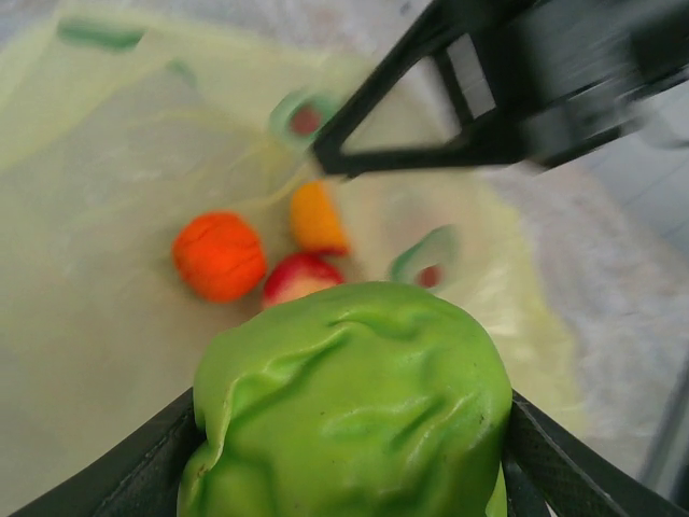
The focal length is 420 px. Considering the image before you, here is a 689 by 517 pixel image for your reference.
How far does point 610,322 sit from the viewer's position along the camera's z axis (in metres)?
0.419

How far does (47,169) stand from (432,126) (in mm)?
297

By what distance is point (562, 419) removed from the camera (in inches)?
13.44

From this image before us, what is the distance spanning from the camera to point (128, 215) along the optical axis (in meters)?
0.315

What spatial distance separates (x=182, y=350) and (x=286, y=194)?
0.533 feet

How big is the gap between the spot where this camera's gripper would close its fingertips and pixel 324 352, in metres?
0.023

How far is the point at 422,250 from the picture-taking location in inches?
7.75

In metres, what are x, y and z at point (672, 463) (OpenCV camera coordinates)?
(0.275, 0.170, 0.349)

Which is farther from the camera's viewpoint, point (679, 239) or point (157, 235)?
point (679, 239)

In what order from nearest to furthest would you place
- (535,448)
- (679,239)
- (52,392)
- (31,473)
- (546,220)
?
(535,448)
(31,473)
(52,392)
(546,220)
(679,239)

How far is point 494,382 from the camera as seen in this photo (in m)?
0.080

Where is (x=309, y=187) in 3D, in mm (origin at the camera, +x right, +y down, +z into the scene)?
(-26, -55, 323)

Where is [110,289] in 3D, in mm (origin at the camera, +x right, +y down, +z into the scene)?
(-157, 19, 283)

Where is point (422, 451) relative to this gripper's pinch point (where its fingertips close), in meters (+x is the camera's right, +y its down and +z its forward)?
(0.012, 0.000, -0.024)

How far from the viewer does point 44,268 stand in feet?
0.907

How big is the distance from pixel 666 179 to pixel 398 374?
64.9 centimetres

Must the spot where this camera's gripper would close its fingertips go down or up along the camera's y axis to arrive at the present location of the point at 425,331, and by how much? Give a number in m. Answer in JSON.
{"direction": "up", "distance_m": 0.019}

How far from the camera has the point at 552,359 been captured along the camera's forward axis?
14.63 inches

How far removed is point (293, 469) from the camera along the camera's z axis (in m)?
0.068

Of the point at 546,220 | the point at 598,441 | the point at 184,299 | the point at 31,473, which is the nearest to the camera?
the point at 31,473

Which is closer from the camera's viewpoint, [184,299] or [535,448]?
[535,448]

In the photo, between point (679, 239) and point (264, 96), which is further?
point (679, 239)

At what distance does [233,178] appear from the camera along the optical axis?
36.5cm

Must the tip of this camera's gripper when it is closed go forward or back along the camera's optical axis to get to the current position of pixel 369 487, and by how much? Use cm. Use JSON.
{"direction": "back", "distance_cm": 2.8}

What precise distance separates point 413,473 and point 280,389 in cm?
2.7

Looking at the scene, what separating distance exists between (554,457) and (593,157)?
0.654 meters

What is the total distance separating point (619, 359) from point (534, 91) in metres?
0.364
